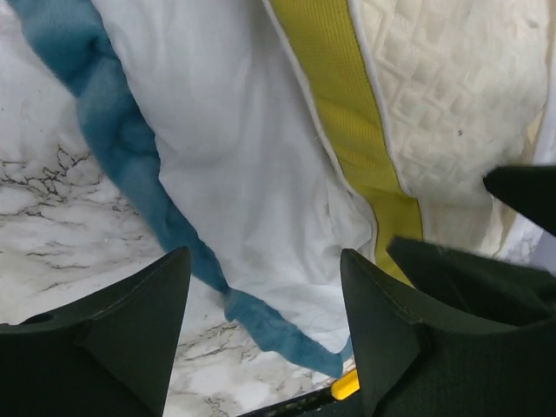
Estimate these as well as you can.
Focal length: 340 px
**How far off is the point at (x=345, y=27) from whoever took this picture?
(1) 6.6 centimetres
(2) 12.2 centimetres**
(2) 12.2 centimetres

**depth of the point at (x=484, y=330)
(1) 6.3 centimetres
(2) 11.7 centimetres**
(1) 6.3 centimetres

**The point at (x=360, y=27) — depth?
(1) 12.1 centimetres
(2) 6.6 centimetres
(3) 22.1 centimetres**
(1) 12.1 centimetres

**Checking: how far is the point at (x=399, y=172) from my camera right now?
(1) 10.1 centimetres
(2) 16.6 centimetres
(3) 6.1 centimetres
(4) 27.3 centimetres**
(2) 16.6 centimetres

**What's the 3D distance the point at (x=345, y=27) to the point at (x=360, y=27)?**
0.5 centimetres

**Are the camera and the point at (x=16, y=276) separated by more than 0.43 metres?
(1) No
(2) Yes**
(1) No

